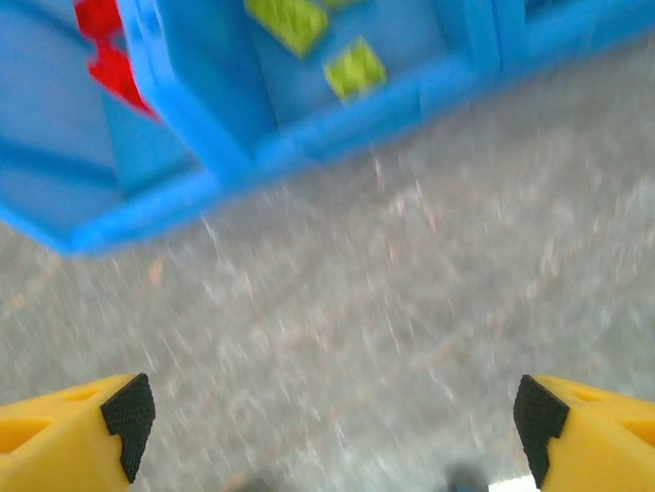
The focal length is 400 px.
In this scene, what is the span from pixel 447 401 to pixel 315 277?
0.11 m

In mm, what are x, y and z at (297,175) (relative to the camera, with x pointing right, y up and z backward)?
(-25, 48, -286)

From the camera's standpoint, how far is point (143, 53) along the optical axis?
193mm

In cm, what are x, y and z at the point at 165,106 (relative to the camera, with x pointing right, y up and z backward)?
(-8.3, 6.8, -19.7)

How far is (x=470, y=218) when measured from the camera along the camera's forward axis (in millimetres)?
245

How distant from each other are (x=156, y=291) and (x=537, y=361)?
0.28m

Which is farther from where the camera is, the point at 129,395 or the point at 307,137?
the point at 307,137

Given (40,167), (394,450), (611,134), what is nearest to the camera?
(611,134)

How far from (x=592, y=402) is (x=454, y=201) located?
0.18 m

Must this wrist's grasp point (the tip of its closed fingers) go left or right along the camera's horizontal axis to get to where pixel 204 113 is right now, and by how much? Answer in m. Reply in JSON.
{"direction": "left", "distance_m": 0.065}

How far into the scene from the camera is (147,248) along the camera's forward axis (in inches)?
12.85

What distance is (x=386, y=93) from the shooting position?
0.689ft

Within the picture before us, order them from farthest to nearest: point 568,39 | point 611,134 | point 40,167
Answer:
point 40,167
point 611,134
point 568,39

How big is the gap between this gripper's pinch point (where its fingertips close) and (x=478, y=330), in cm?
17.1

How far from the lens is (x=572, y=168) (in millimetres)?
228

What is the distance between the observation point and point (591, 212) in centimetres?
22.4

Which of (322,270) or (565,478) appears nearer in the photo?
(565,478)

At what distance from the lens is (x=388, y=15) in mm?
268

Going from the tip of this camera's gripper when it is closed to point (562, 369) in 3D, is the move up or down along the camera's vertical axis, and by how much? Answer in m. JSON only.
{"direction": "down", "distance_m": 0.036}

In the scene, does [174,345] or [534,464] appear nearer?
[534,464]

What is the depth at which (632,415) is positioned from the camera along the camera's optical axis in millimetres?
71

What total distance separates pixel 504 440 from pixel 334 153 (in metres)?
0.20

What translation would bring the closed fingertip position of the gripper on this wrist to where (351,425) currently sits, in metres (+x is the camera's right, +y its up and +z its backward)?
(0.013, -0.084, -0.167)

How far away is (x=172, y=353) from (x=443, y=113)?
26.4 cm

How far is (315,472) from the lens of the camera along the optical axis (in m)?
0.27

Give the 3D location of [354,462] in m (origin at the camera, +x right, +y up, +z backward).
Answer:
(0.015, -0.143, -0.258)

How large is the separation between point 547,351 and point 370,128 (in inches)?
6.36
